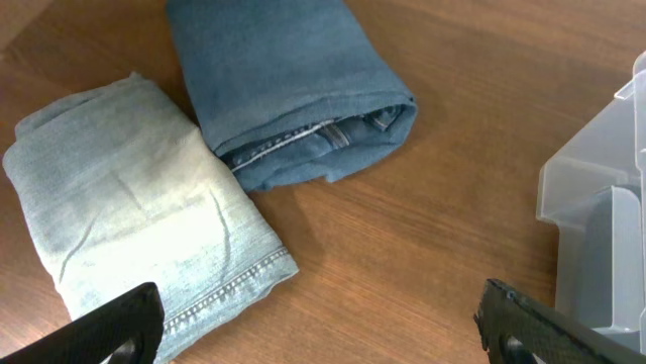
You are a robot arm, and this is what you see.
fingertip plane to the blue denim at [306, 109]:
0.211 meters
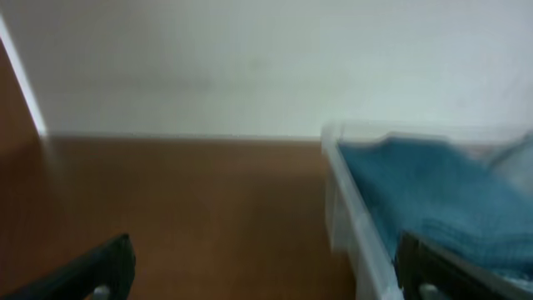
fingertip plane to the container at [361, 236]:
0.065 meters
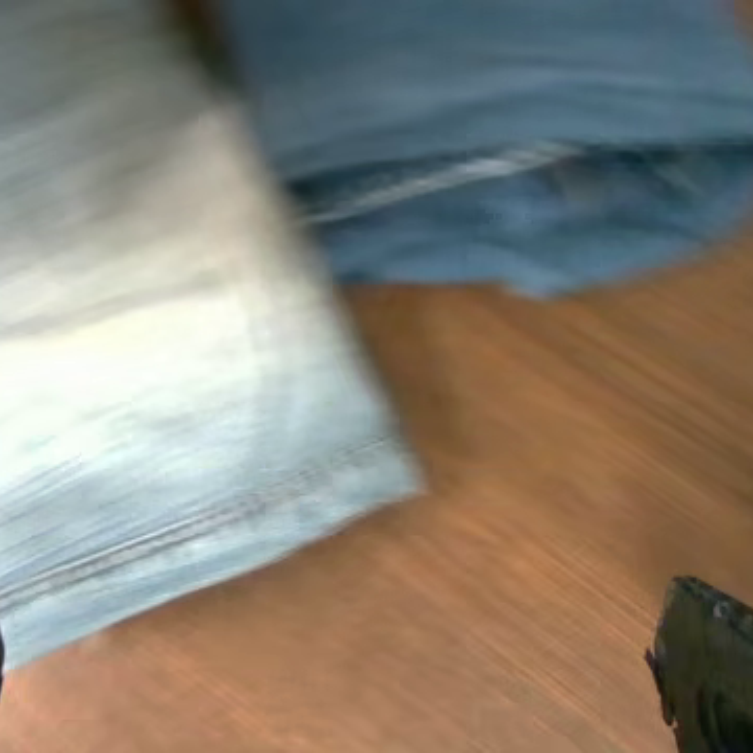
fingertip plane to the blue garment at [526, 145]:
0.176 meters
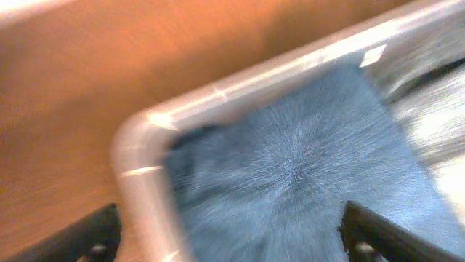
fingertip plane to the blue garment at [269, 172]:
0.058 meters
